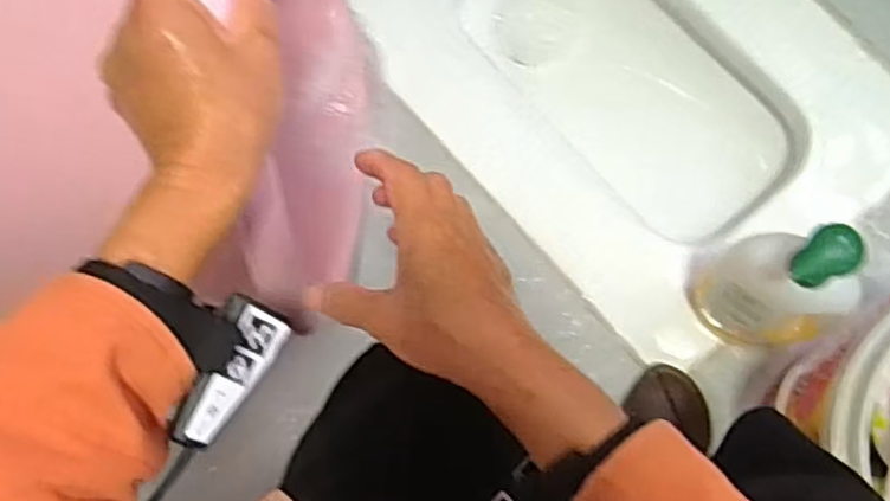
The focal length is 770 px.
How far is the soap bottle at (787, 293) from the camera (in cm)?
71.6
